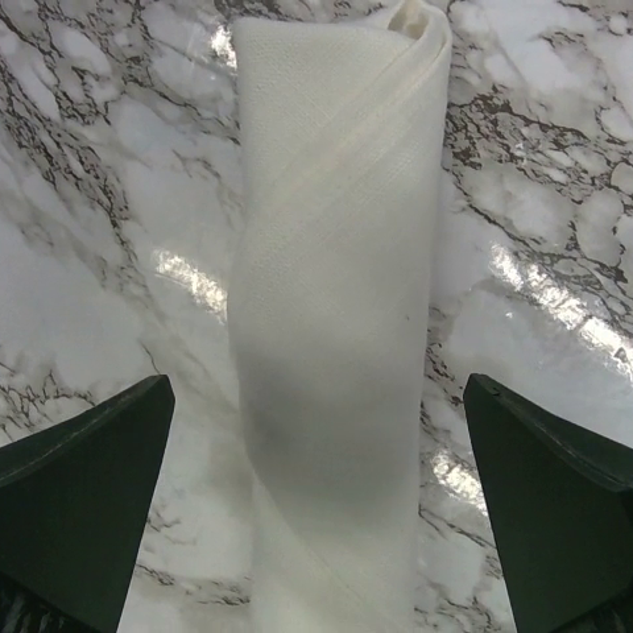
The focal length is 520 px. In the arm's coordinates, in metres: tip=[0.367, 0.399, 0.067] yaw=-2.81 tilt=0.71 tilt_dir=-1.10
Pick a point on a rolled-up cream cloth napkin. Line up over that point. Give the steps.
Rolled-up cream cloth napkin: pixel (343, 99)
Going straight down, the gripper lands at: (319, 380)
Offset right in the picture ≈ 0.008 m
Offset up in the picture ≈ 0.080 m
Picture right, in the arm's axes = (cos(yaw), sin(yaw)) = (cos(-2.81), sin(-2.81)) = (-0.946, -0.326)
Picture up, in the arm's axes = (-sin(yaw), cos(yaw)) = (0.326, -0.946)
Move = offset right · picture right + offset up · picture up = 0.008 · (-0.946, -0.326) + 0.080 · (0.326, -0.946) = (0.019, -0.078) m
Goal = tip + move = (0.367, 0.399) + (0.019, -0.078) = (0.386, 0.321) m
Distance to move = √(0.019² + (-0.078)²) = 0.080 m
Lined up before the move (within 0.02 m)? 0.080 ≥ 0.02, so no
